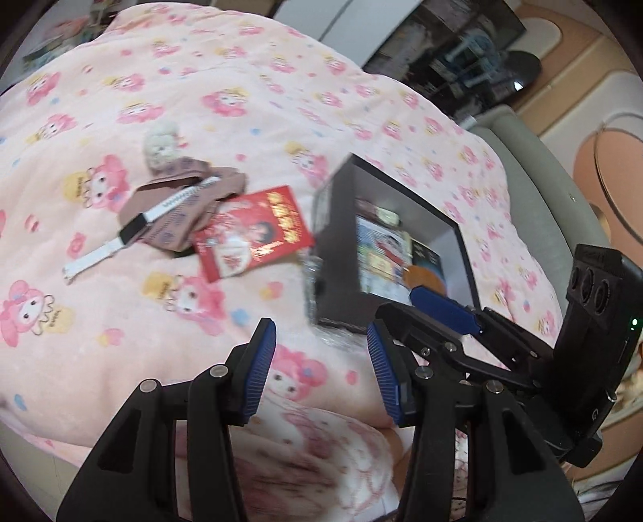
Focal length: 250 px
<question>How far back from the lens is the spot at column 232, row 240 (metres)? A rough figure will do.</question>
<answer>~0.27 metres.</answer>
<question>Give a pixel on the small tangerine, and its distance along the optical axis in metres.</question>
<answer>I can't tell, because I don't see any small tangerine.</answer>
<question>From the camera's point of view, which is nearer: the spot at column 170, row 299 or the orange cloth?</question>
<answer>I can't find the orange cloth in this picture.</answer>
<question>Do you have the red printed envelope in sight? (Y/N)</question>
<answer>Y.</answer>
